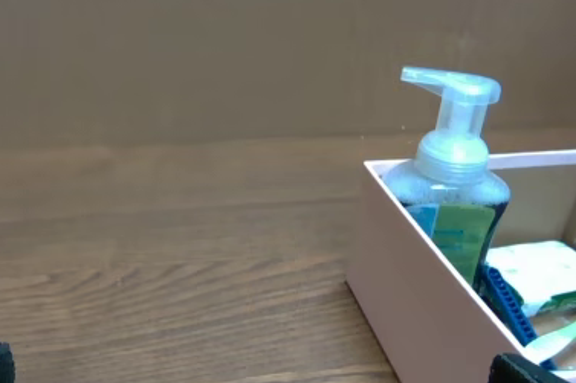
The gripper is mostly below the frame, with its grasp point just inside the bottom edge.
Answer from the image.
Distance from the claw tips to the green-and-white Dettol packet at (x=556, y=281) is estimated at 33.7 cm.
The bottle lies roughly 24.9 cm from the fingertips.
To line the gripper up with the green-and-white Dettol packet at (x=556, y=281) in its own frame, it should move 22.0 cm to the right and 13.5 cm down.
